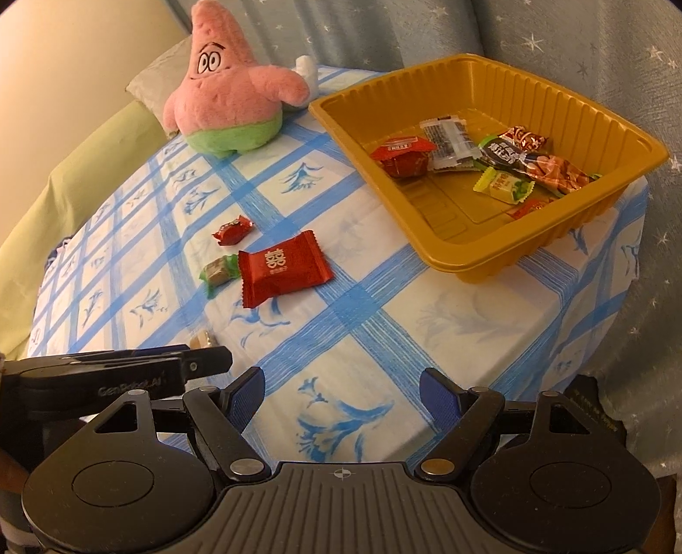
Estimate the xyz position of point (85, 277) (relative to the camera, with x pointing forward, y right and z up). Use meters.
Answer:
(0.443, -0.450, 0.007)

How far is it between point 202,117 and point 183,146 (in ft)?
0.971

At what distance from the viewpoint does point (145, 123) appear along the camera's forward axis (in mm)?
1164

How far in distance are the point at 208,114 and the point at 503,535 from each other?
1.494ft

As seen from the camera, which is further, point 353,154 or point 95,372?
point 353,154

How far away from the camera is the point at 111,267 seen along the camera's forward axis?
0.415 m

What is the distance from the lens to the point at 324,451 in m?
0.164

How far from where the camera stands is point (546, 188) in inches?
8.45

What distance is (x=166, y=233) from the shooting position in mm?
392

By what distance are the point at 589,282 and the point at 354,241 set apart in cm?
19.6

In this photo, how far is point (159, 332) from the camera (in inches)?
11.09

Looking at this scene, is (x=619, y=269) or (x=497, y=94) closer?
(x=619, y=269)

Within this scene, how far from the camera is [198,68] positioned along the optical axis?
0.352m

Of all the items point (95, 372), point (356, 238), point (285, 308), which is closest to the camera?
point (95, 372)

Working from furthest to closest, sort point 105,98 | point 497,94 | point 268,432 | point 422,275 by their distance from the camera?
point 105,98, point 497,94, point 422,275, point 268,432

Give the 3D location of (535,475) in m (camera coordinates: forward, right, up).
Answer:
(0.046, 0.038, -0.038)

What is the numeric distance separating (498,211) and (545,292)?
79 millimetres

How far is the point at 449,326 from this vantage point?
0.186 metres

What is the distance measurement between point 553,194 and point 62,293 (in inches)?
29.64

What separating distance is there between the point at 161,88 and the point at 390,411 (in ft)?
4.839

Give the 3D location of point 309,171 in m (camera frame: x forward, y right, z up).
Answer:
(0.348, -0.034, 0.117)

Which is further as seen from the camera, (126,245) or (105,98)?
(105,98)

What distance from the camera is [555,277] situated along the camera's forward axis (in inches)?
6.99
